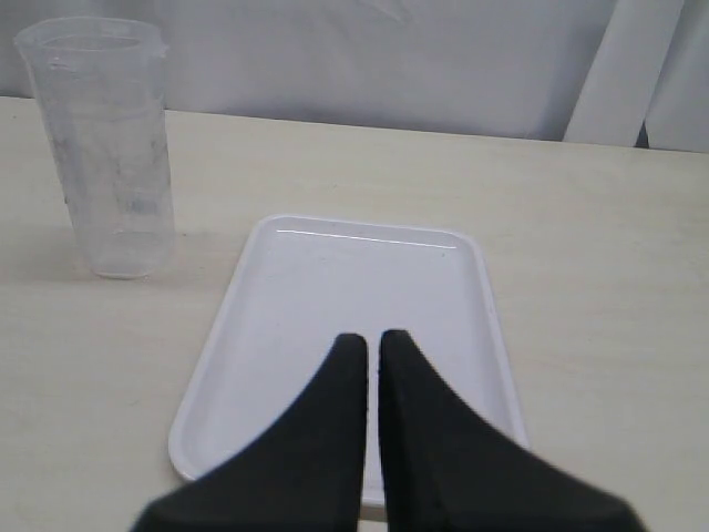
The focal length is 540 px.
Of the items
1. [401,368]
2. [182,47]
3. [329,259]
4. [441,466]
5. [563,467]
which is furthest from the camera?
[182,47]

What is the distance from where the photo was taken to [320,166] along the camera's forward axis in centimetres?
60.6

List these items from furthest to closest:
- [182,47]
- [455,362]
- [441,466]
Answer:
1. [182,47]
2. [455,362]
3. [441,466]

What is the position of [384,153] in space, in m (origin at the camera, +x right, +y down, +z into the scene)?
(0.038, -0.108, 0.652)

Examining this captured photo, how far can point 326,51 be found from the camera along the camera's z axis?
667 millimetres

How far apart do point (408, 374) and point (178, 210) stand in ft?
1.473

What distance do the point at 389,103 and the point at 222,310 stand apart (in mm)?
416

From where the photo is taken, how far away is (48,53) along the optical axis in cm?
31.1

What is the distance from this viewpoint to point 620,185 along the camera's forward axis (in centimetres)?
63.1

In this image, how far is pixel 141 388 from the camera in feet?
1.104

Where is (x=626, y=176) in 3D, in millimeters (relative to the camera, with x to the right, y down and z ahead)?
(323, -79, 652)

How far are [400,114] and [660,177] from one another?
0.324 m

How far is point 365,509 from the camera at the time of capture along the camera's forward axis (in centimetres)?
28.9

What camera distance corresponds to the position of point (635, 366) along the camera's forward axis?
1.283 ft

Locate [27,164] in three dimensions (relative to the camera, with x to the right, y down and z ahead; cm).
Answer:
(-32.5, -7.9, 55.0)

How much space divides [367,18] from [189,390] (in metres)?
0.487

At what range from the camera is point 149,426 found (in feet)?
1.037

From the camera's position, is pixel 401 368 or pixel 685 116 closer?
pixel 401 368

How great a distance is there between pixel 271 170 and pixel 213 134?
11.1 cm

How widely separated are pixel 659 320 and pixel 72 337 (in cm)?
43.4

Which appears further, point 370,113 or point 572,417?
point 370,113

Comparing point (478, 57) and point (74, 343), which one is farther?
point (478, 57)

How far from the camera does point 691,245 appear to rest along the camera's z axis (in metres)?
0.535
